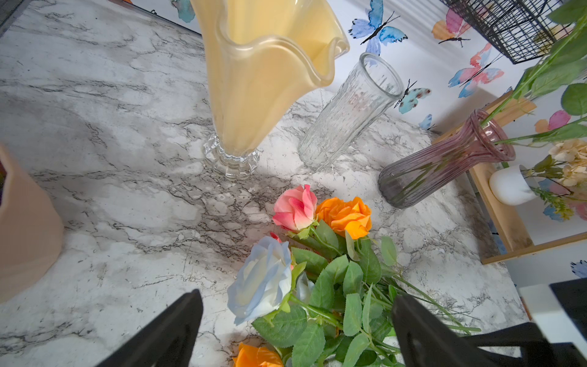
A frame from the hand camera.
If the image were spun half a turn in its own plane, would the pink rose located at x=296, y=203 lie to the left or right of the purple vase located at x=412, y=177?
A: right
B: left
A: right
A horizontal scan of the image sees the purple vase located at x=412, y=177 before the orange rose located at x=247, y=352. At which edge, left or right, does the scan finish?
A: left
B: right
A: left
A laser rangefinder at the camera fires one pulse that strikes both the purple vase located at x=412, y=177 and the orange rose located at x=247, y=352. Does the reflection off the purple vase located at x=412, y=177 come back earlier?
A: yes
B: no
B: no
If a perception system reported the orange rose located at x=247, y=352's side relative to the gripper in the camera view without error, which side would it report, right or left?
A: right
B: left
B: left
